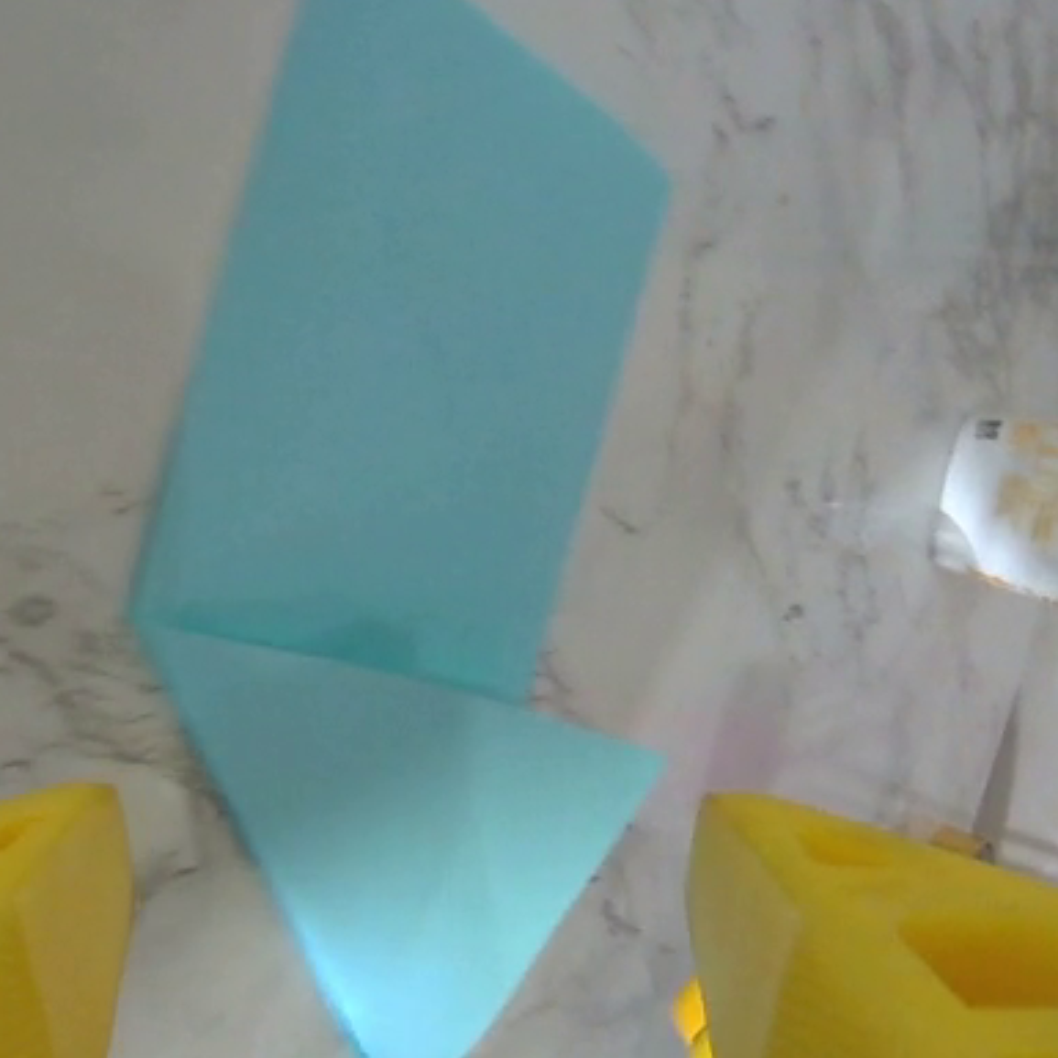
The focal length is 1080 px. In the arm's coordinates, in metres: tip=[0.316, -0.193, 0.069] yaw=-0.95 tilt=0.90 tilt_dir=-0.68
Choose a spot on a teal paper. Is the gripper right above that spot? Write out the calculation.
Teal paper: at (449, 218)
Where the gripper would land: (42, 657)
Gap right in the image ≈ 0.077 m
Gap up in the image ≈ 0.049 m
Image right, in the arm's axes = (cos(yaw), sin(yaw)) = (cos(-0.95), sin(-0.95)) = (0.582, -0.813)
Image up, in the arm's axes = (-sin(yaw), cos(yaw)) = (0.813, 0.582)
Move = gap right × image right + gap up × image up = 0.077 × (0.582, -0.813) + 0.049 × (0.813, 0.582) = (0.085, -0.034) m
Goal = tip + move = (0.316, -0.193) + (0.085, -0.034) = (0.401, -0.227) m
Distance to move = √(0.085² + (-0.034)²) = 0.092 m
Lined up (within 0.02 m)? 0.092 ≥ 0.02, so no
